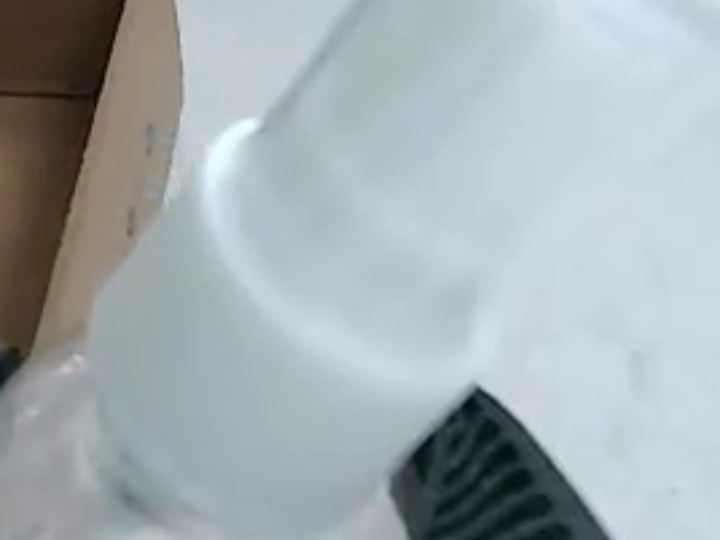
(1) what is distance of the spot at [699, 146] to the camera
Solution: In this image, the depth of the spot at [699, 146] is roughly 30.8 centimetres.
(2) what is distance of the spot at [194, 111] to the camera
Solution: In this image, the depth of the spot at [194, 111] is roughly 31.7 centimetres.
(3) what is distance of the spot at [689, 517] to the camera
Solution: In this image, the depth of the spot at [689, 517] is roughly 24.7 centimetres.
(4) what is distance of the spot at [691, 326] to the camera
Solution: In this image, the depth of the spot at [691, 326] is roughly 27.5 centimetres.
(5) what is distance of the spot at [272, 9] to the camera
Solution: In this image, the depth of the spot at [272, 9] is roughly 34.2 centimetres.
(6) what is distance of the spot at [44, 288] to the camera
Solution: In this image, the depth of the spot at [44, 288] is roughly 28.3 centimetres.
